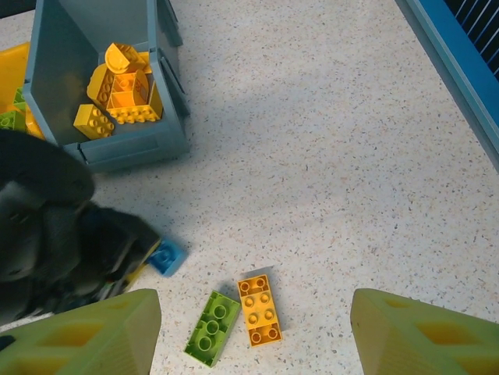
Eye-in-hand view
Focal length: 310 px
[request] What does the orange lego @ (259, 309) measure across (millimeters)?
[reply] 32 mm.
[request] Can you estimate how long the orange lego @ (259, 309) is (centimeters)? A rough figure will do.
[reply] 6 cm.
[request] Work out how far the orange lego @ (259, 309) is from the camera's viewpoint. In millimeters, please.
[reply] 300 mm.
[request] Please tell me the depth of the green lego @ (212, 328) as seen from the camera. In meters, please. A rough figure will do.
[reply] 0.30 m.
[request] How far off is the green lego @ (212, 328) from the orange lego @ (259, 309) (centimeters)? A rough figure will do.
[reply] 5 cm.
